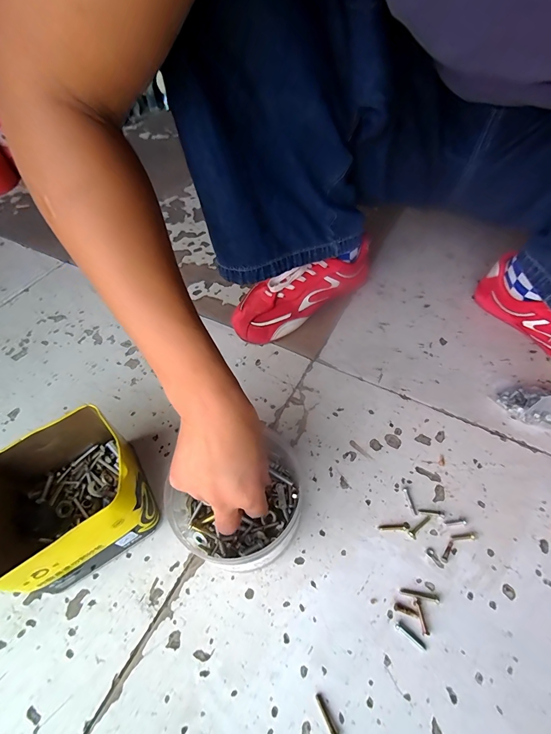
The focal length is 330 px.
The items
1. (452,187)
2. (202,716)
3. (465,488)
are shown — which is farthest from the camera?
(452,187)

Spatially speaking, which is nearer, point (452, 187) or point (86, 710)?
point (86, 710)

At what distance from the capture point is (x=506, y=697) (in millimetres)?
252

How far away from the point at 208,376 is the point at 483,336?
41.8 cm

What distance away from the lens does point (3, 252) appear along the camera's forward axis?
64.1 cm

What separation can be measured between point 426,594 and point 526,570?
0.320ft

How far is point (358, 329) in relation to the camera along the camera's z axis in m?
0.481

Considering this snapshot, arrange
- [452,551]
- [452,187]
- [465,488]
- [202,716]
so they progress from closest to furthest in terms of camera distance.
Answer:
[202,716] → [452,551] → [465,488] → [452,187]

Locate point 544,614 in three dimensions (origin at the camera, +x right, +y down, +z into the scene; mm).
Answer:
(228, 210, 281)

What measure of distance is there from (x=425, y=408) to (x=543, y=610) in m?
0.204

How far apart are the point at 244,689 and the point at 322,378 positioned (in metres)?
0.307

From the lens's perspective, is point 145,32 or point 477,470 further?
point 477,470

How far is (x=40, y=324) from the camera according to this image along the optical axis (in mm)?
515

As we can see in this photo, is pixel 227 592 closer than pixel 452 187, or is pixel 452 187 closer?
pixel 227 592

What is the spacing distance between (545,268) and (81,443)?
0.552m

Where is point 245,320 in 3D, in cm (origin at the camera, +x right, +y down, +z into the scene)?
(-4.2, -6.4, 45.8)

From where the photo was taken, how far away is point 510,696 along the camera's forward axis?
0.252 m

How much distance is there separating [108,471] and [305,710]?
0.269 meters

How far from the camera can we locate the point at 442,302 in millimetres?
509

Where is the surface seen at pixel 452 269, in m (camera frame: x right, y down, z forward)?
(0.298, -0.164, 0.556)

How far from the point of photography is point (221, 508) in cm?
25.5

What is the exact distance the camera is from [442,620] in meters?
0.280

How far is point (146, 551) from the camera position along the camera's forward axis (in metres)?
0.321
